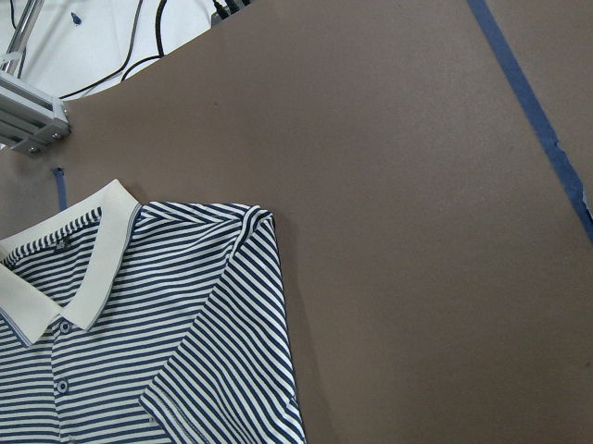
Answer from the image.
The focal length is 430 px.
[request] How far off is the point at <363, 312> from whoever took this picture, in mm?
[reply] 287 millimetres
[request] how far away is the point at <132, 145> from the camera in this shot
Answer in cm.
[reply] 40.2 centimetres
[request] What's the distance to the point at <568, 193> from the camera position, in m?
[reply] 0.256 metres
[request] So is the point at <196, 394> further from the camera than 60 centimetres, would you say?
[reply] nope
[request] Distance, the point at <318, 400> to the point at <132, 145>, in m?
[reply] 0.280 metres
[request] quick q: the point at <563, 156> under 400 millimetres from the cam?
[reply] yep
